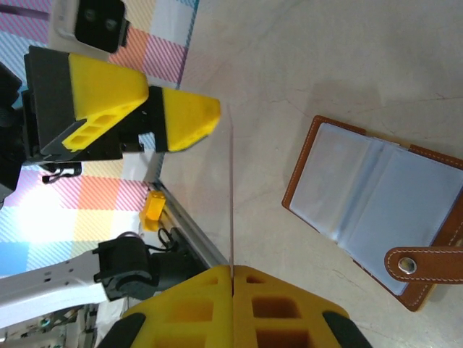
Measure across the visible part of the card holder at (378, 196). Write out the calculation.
True span ~ 15.4 cm
Edge pixels: (290, 180), (453, 242)
Apparent span = sqrt((453 - 290)**2 + (242 - 180)**2) = 174 px
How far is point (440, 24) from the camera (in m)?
0.208
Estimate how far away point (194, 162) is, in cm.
53.4
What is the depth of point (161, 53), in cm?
66.5
